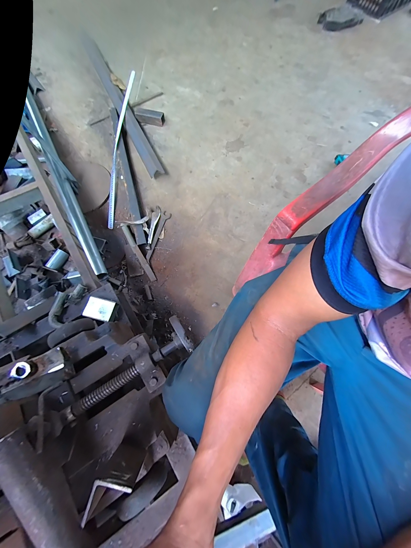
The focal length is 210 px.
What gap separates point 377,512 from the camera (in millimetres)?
272

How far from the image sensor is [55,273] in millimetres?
866

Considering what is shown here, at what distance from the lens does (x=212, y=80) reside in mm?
1251

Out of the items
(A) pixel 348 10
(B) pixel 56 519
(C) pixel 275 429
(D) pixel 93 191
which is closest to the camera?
(B) pixel 56 519

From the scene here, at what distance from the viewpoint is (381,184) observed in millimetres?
153

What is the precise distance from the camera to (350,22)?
1.492 metres

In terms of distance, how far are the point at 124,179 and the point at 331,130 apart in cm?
114.3

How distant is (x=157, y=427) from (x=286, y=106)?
1.601 m

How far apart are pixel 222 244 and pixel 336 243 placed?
74.2cm

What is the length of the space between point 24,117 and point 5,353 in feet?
3.851

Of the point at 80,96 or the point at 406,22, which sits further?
the point at 406,22

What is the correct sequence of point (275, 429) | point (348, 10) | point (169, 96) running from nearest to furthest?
1. point (275, 429)
2. point (169, 96)
3. point (348, 10)

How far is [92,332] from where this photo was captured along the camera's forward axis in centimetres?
46.4

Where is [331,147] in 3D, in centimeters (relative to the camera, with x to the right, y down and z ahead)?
(67.4, -67.7, 111.1)

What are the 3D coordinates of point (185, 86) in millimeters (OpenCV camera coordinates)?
(-120, -1147, 1268)

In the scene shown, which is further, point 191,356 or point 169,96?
point 169,96

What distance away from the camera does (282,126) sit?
116.1cm

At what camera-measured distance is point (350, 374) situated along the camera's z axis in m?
0.346

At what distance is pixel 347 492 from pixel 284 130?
55.75 inches

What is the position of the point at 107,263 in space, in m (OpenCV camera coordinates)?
(-0.424, -0.045, 0.897)

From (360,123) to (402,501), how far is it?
5.183 ft

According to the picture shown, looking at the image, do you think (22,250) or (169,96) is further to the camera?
(169,96)

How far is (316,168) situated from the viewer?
1.061 meters
